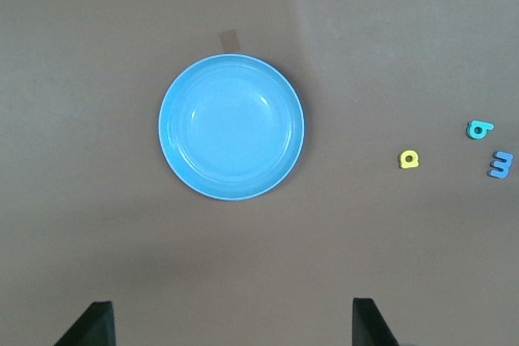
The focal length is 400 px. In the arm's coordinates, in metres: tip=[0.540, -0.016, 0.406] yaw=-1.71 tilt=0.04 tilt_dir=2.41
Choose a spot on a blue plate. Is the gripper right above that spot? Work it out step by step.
Blue plate: at (230, 120)
Going straight down, the gripper lands at: (260, 164)
Offset right in the picture ≈ -0.040 m
Offset up in the picture ≈ 0.063 m
Picture right, in the arm's axes = (cos(yaw), sin(yaw)) = (cos(-1.71), sin(-1.71)) = (-0.139, -0.990)
Picture up, in the arm's axes = (-sin(yaw), cos(yaw)) = (0.990, -0.139)
Move = offset right × picture right + offset up × picture up = -0.040 × (-0.139, -0.990) + 0.063 × (0.990, -0.139) = (0.068, 0.031) m
Goal = tip + move = (0.540, -0.016) + (0.068, 0.031) = (0.608, 0.015) m
Length of the move = √(0.068² + 0.031²) = 0.075 m
Lined up (within 0.02 m)? 0.075 ≥ 0.02, so no
